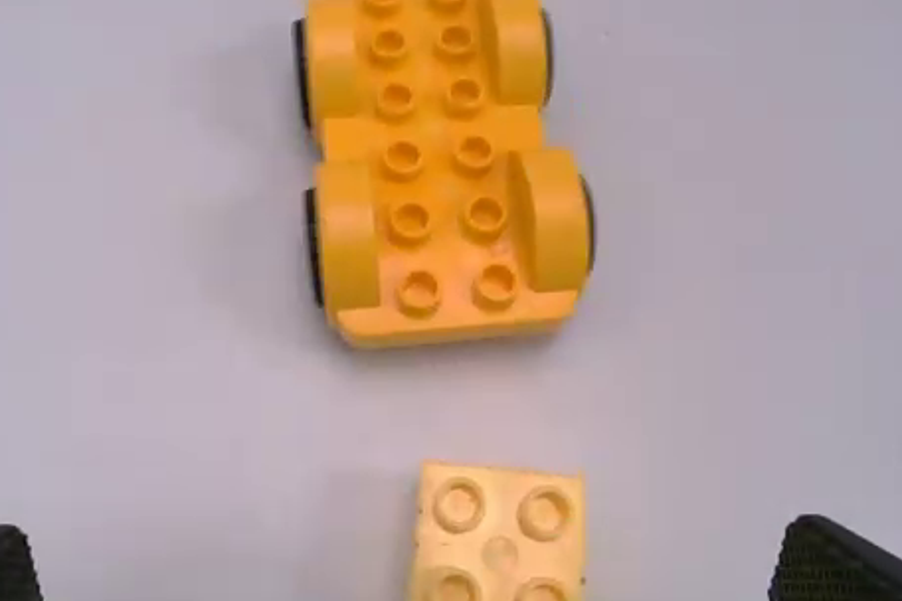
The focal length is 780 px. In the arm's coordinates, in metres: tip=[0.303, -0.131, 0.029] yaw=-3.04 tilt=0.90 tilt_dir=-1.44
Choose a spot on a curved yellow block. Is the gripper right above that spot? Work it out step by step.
Curved yellow block: at (548, 198)
Going straight down, the gripper lands at: (418, 591)
Error right in the image ≈ 0.028 m
Error up in the image ≈ 0.074 m
Image right, in the arm's axes = (cos(yaw), sin(yaw)) = (cos(-3.04), sin(-3.04)) = (-0.995, -0.101)
Image up, in the arm's axes = (-sin(yaw), cos(yaw)) = (0.101, -0.995)
Move = error right × image right + error up × image up = 0.028 × (-0.995, -0.101) + 0.074 × (0.101, -0.995) = (-0.020, -0.076) m
New position = tip + move = (0.303, -0.131) + (-0.020, -0.076) = (0.283, -0.207) m
Distance to move = √((-0.020)² + (-0.076)²) = 0.079 m
Lined up (within 0.02 m)? 0.079 ≥ 0.02, so no
